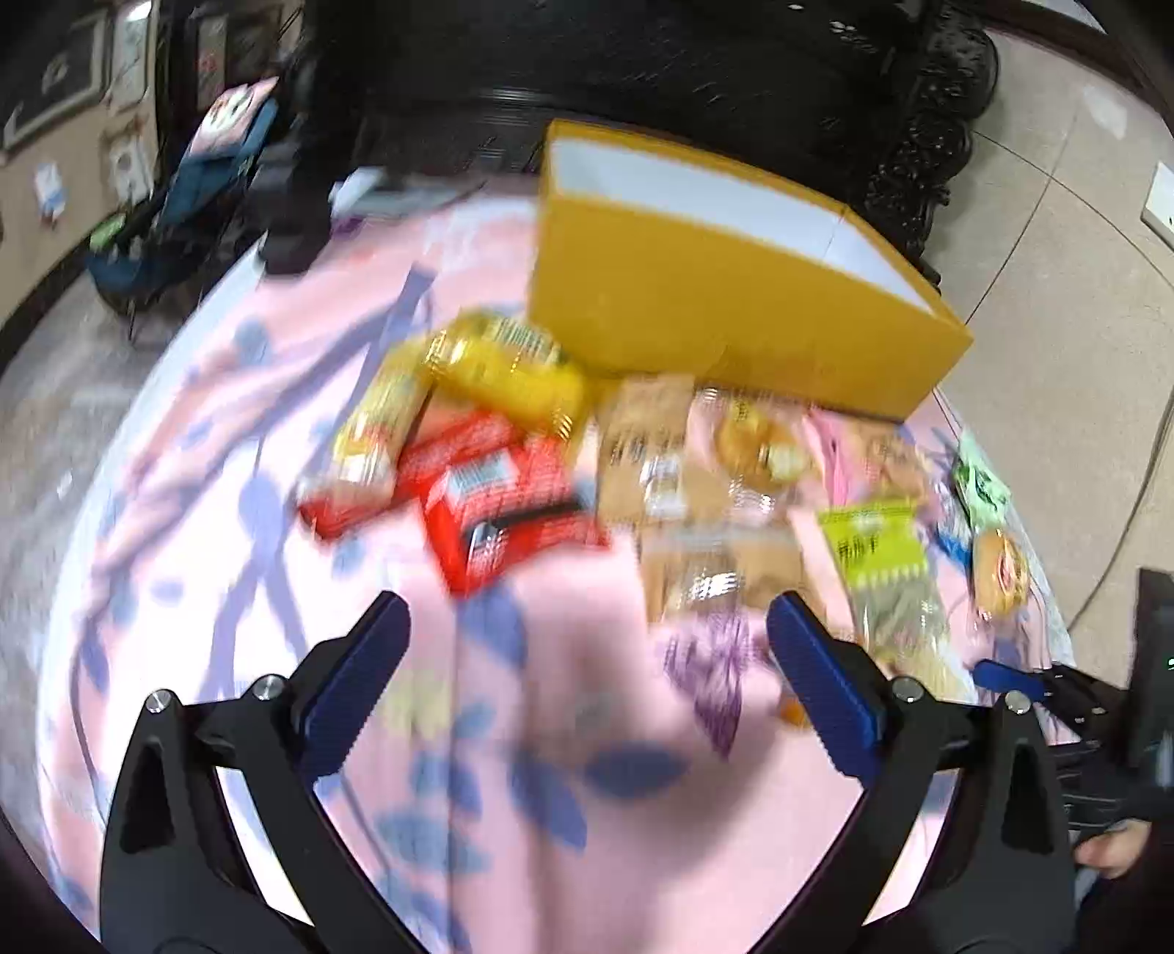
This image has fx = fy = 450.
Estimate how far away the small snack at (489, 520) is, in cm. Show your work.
True size ~ 7.0 cm
Opposite edges: (431, 543), (574, 489)
Size in the image = sqrt((574 - 431)**2 + (543 - 489)**2) = 153 px
Distance = focal length * true size / size in the image = 450 * 7.0 / 153 = 20.6 cm
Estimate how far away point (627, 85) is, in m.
0.35
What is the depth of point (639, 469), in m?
0.23
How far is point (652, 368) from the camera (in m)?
0.27
